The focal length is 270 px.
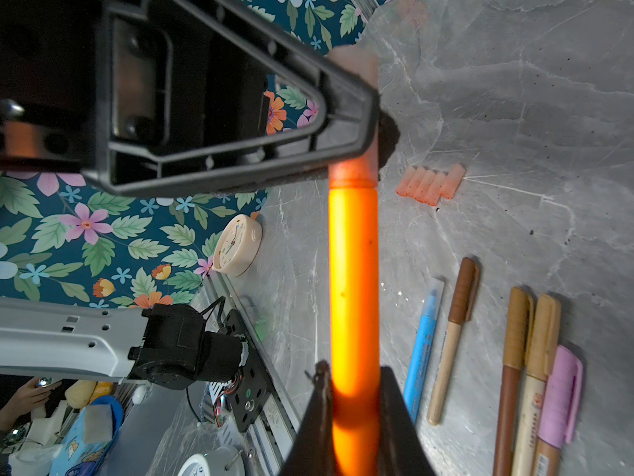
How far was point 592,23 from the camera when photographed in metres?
0.223

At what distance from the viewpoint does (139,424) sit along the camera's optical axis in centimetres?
61.0

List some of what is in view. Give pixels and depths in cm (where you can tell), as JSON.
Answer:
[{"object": "small round clock", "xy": [238, 244], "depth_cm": 53.3}, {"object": "translucent orange-red pen cap", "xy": [353, 168]}, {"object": "orange pen", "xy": [353, 288]}]

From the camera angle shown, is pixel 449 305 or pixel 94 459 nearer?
pixel 449 305

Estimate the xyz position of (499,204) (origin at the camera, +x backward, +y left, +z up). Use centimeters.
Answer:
(-23.1, -17.2, 2.9)

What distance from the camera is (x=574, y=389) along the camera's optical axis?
0.157 metres

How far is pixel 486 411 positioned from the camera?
0.189m

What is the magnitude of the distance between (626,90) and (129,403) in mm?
986

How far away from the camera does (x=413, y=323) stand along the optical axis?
0.253 m

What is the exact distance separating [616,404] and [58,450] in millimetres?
935

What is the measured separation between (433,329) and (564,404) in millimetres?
97

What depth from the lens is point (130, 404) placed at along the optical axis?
0.694 meters

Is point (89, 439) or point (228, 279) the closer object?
point (228, 279)

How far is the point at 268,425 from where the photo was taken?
34.6 centimetres

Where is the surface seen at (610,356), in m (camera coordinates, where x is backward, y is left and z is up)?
(-0.150, -0.188, -0.071)

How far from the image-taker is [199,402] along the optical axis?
0.472 metres

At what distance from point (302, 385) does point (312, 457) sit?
0.951 feet

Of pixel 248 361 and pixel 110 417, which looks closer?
pixel 248 361
